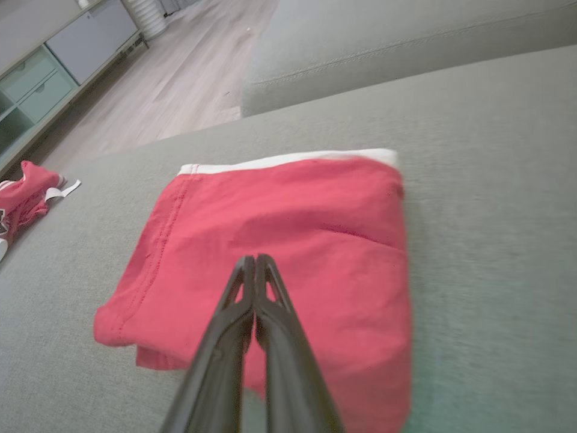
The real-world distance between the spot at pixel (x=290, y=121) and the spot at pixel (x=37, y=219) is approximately 405 mm.
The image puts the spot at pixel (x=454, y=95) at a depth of 276 mm.
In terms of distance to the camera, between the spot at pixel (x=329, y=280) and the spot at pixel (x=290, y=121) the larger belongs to the spot at pixel (x=290, y=121).
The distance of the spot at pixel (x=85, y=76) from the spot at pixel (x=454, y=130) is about 2660 mm.
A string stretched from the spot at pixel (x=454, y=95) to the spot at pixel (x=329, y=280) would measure 221 mm.
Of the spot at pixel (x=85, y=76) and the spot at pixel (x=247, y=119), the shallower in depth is the spot at pixel (x=247, y=119).
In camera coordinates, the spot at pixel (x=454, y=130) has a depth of 242 mm.
